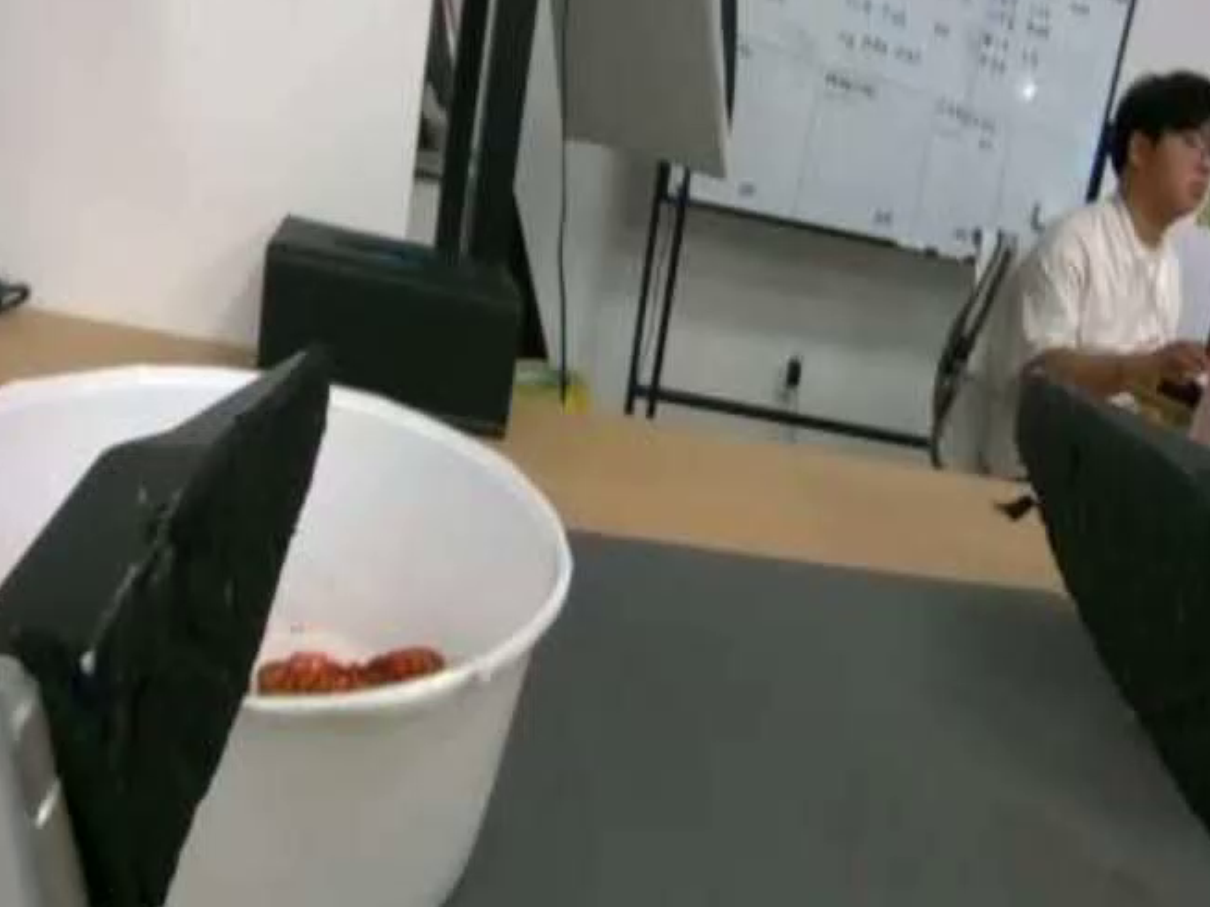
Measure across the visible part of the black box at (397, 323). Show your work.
Real size ≈ 20.0 cm
Opposite edges: (262, 283), (514, 358)
Size in pixels = √((514 - 262)² + (358 - 283)²) = 263 px
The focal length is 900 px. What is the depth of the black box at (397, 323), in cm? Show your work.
Distance = focal length · real size / size in pixels = 900 · 20.0 / 263 = 68.4 cm
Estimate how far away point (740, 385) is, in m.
3.34
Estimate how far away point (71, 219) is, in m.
0.77
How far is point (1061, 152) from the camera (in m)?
3.21
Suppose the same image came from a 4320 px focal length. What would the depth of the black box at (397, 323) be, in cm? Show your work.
Distance = focal length · real size / size in pixels = 4320 · 20.0 / 263 = 328.5 cm
